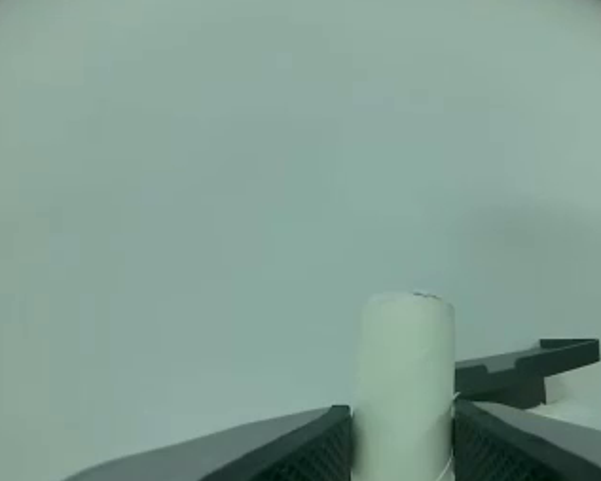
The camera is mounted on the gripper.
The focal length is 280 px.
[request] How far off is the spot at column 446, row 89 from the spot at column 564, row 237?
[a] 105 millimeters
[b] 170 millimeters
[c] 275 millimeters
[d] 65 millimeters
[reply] c
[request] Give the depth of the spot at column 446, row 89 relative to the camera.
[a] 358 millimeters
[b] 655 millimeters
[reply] a
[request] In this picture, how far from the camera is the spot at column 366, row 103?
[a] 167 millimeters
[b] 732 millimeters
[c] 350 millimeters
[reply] c
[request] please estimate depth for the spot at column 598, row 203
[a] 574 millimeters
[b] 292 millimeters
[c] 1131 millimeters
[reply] b
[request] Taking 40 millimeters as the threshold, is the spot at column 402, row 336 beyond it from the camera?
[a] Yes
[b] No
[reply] a
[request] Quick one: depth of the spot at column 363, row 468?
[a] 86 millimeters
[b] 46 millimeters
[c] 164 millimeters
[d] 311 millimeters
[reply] a
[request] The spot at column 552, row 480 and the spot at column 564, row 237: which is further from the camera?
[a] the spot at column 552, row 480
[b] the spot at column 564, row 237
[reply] b
